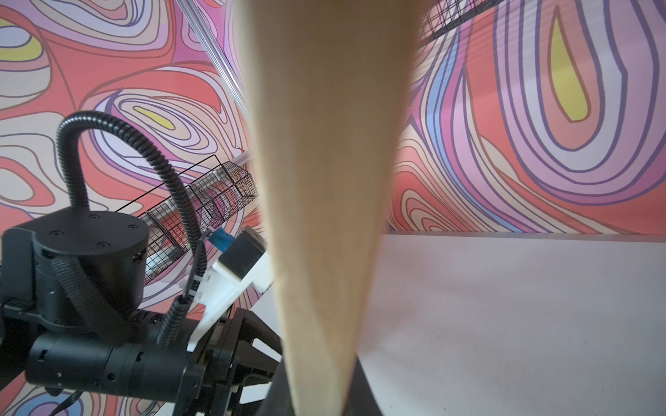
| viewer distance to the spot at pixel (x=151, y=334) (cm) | 18.5 |
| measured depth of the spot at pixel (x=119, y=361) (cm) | 17.3 |
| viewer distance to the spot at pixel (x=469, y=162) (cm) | 48.0 |
